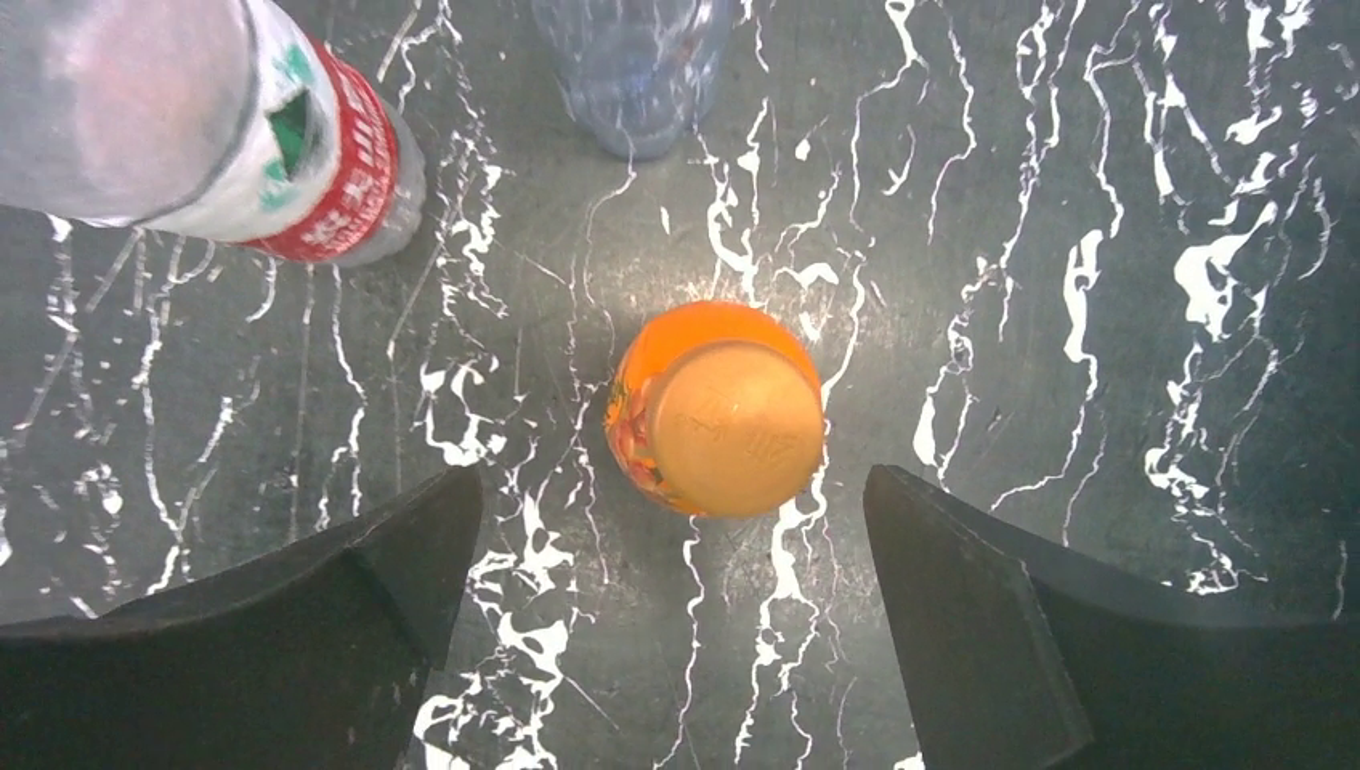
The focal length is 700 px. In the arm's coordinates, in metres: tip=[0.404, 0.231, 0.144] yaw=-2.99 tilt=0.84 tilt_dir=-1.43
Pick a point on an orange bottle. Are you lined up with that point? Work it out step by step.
Orange bottle: at (716, 397)
Where the gripper would land, going straight down: (672, 478)
Gap right in the image ≈ 0.010 m
Gap up in the image ≈ 0.018 m
Image right, in the arm's axes = (cos(yaw), sin(yaw)) = (cos(-2.99), sin(-2.99)) = (-0.989, -0.151)
Image up, in the arm's axes = (-sin(yaw), cos(yaw)) = (0.151, -0.989)
Move = gap right × image right + gap up × image up = 0.010 × (-0.989, -0.151) + 0.018 × (0.151, -0.989) = (-0.007, -0.019) m
Goal = tip + move = (0.404, 0.231) + (-0.007, -0.019) = (0.397, 0.212) m
Length of the move = √((-0.007)² + (-0.019)²) = 0.02025 m
Lined up (within 0.02 m)? 0.02025 ≥ 0.02, so no
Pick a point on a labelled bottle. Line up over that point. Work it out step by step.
Labelled bottle: at (191, 124)
Where the gripper would land, going straight down: (672, 478)
Gap right in the image ≈ -0.088 m
Gap up in the image ≈ 0.068 m
Image right, in the arm's axes = (cos(yaw), sin(yaw)) = (cos(-2.99), sin(-2.99)) = (-0.989, -0.151)
Image up, in the arm's axes = (-sin(yaw), cos(yaw)) = (0.151, -0.989)
Move = gap right × image right + gap up × image up = -0.088 × (-0.989, -0.151) + 0.068 × (0.151, -0.989) = (0.097, -0.054) m
Goal = tip + move = (0.404, 0.231) + (0.097, -0.054) = (0.501, 0.177) m
Length of the move = √(0.097² + (-0.054)²) = 0.111 m
Lined up before the move (within 0.02 m)? 0.111 ≥ 0.02, so no
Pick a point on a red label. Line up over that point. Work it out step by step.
Red label: at (342, 220)
Where the gripper would land, going straight down: (672, 478)
Gap right in the image ≈ -0.090 m
Gap up in the image ≈ 0.064 m
Image right, in the arm's axes = (cos(yaw), sin(yaw)) = (cos(-2.99), sin(-2.99)) = (-0.989, -0.151)
Image up, in the arm's axes = (-sin(yaw), cos(yaw)) = (0.151, -0.989)
Move = gap right × image right + gap up × image up = -0.090 × (-0.989, -0.151) + 0.064 × (0.151, -0.989) = (0.099, -0.050) m
Goal = tip + move = (0.404, 0.231) + (0.099, -0.050) = (0.503, 0.181) m
Length of the move = √(0.099² + (-0.050)²) = 0.111 m
Lined up before the move (within 0.02 m)? 0.111 ≥ 0.02, so no
